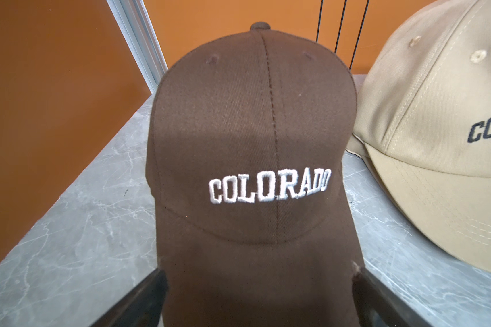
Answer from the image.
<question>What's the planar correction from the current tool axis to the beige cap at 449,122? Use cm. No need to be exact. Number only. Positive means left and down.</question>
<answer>-16, -5</answer>
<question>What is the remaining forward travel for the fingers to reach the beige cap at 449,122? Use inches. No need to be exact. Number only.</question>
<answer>4</answer>
